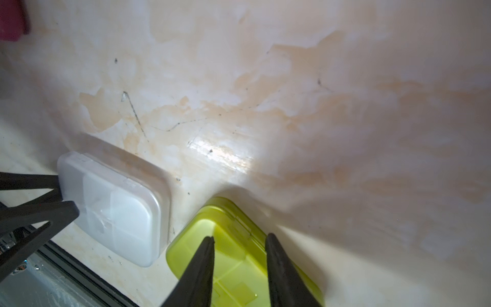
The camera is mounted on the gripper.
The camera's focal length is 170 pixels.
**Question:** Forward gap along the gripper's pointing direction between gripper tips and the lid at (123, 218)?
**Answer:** 3.1cm

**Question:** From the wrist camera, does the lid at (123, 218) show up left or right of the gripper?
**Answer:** left

